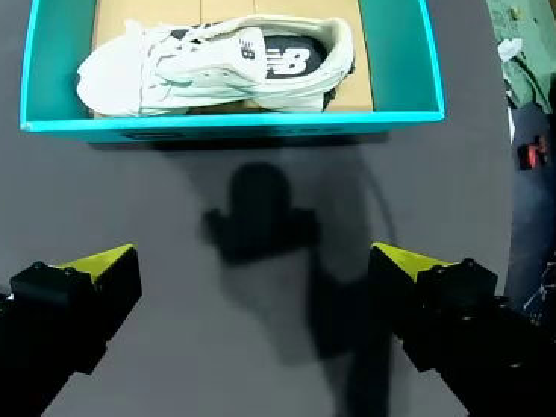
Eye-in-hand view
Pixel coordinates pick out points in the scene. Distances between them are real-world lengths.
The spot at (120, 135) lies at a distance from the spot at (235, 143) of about five inches.
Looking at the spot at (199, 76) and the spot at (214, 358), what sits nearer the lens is the spot at (199, 76).
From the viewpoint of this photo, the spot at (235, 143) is fourteen inches away.
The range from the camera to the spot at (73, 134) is nine inches.
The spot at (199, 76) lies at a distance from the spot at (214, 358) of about fourteen inches.
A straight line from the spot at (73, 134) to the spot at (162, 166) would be five inches long.
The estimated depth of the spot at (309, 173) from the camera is fifteen inches.
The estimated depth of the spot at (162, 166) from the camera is fourteen inches.
